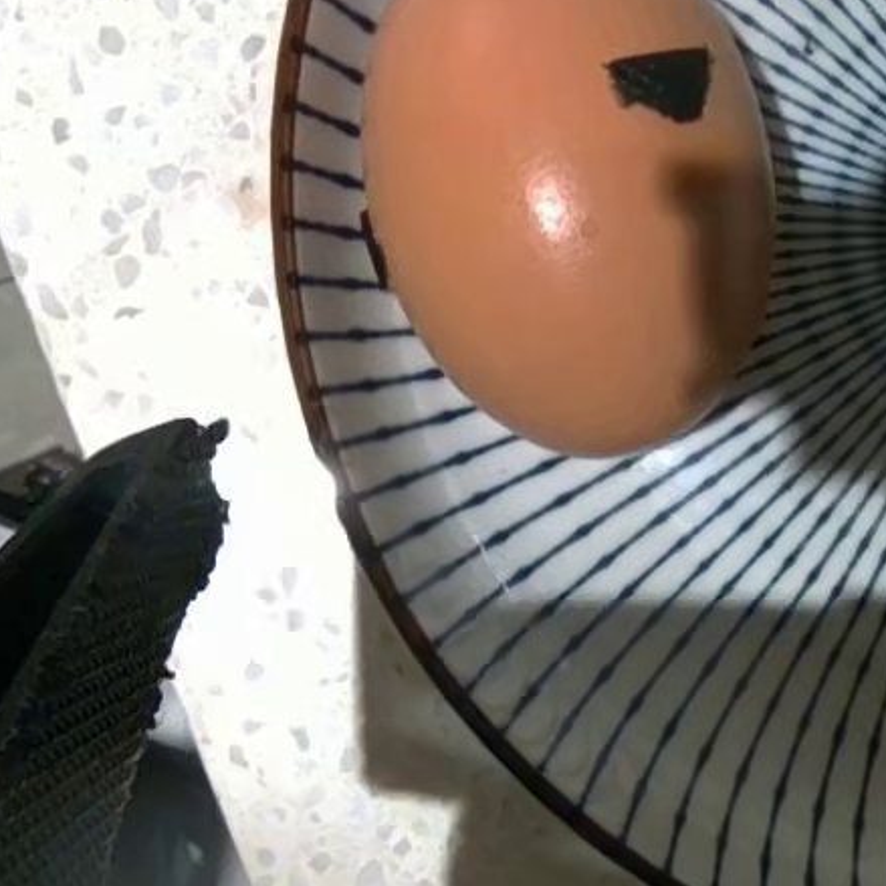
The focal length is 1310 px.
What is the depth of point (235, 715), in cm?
18.0
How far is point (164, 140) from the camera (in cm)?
17.1
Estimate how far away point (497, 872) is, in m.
0.182
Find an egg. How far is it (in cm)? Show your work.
Position in the image: (560, 114)
Edge pixels: (366, 173), (769, 173)
Size in the image = 769 - 366 = 403 px
Actual size ≈ 4.1 cm
Distance from the camera = focal length × actual size / size in the image = 1310 × 4.1 / 403 = 13.3 cm
